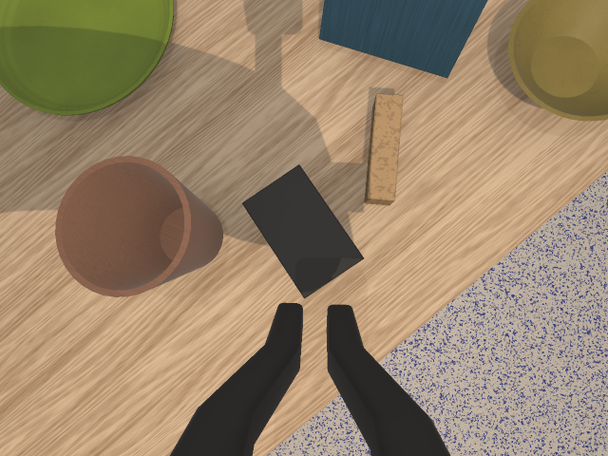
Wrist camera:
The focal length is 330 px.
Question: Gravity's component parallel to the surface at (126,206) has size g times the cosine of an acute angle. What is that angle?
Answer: 8 degrees.

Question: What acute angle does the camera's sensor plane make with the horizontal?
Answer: 7 degrees.

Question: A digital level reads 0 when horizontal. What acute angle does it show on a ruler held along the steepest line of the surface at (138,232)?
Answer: 82 degrees.

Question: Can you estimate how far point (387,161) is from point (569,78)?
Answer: 13 cm.

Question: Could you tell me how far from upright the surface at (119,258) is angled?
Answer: 8 degrees.

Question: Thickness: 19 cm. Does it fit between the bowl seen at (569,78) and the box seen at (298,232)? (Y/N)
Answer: N.

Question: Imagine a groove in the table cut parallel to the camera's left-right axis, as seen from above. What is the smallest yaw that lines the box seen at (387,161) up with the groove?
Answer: 84 degrees.

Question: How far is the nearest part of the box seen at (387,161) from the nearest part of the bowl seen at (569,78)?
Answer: 6 cm.

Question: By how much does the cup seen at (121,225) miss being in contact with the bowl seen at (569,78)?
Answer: 20 cm.

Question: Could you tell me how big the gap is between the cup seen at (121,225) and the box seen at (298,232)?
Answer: 2 cm.

